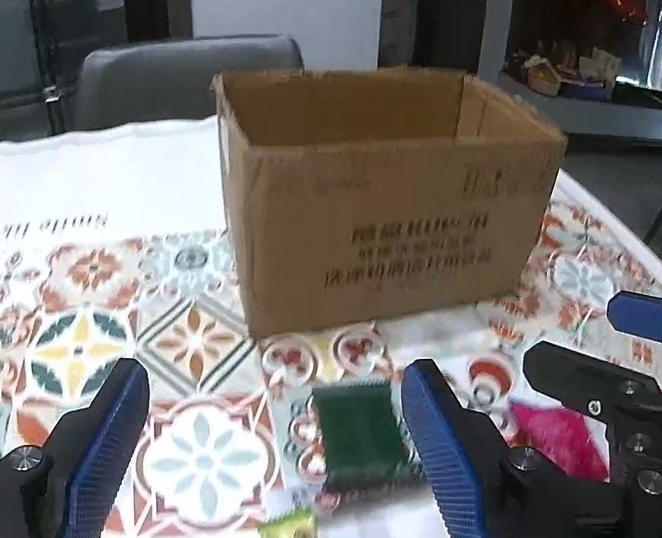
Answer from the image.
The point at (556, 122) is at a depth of 224 cm.
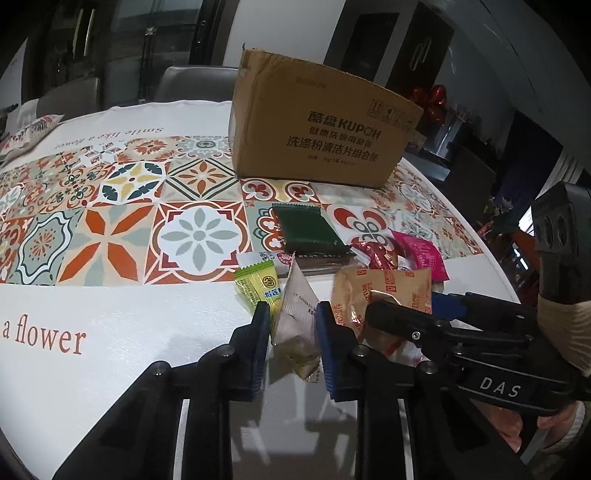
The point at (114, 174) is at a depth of 21 cm.
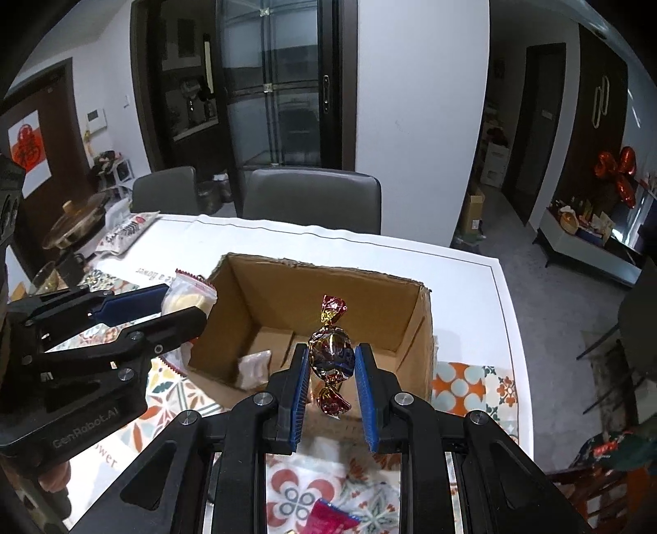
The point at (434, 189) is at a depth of 118 cm.
